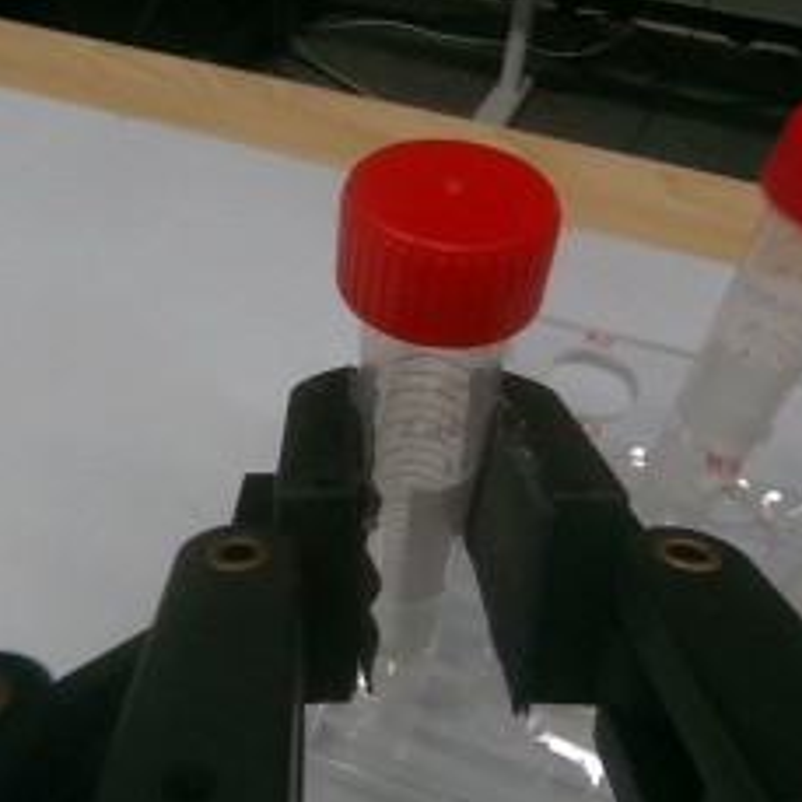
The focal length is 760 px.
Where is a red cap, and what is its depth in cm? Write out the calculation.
Location: (450, 225)
Endpoints: (343, 236), (552, 250)
Span in the image = √((552 − 343)² + (250 − 236)²) = 209 px
Actual span ≈ 1.8 cm
Depth = focal length × actual span ÷ span in the image = 760 × 1.8 ÷ 209 = 6.5 cm
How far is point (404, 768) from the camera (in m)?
0.161
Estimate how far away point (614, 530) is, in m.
0.074
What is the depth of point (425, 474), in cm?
8.8
